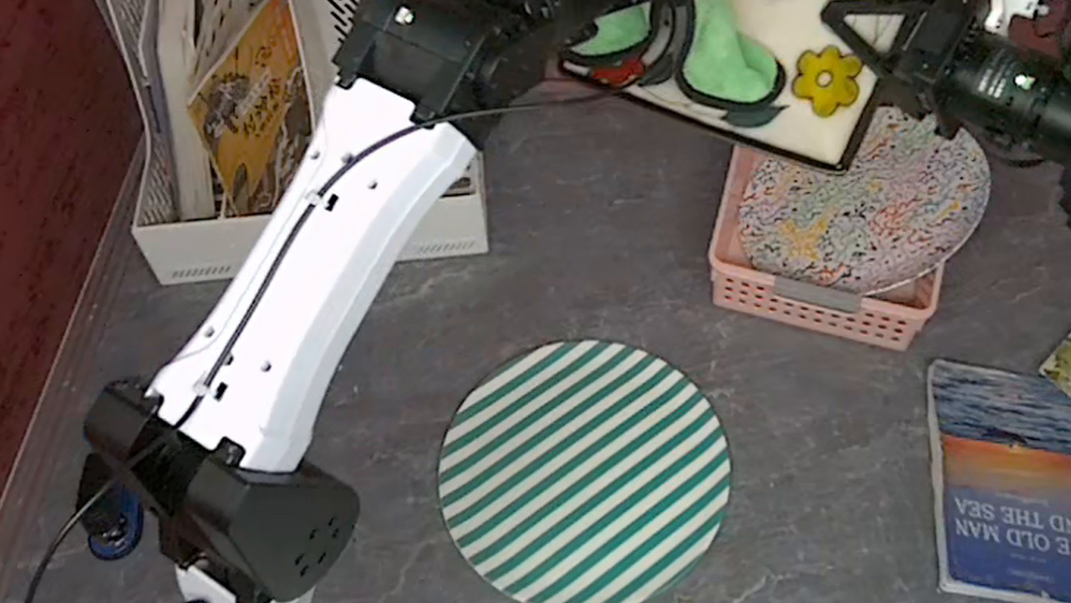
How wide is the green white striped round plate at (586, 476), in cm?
24.9
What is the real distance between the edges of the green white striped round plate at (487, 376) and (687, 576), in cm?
25.3
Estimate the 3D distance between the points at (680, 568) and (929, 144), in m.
0.494
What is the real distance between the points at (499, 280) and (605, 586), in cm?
32.9
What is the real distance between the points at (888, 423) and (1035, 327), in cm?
18.8
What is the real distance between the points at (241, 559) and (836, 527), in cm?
57.5
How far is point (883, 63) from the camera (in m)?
0.654
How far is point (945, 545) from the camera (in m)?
0.874
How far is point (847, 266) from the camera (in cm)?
102.0
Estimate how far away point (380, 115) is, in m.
0.497
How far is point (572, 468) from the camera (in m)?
0.937
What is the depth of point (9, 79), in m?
0.973
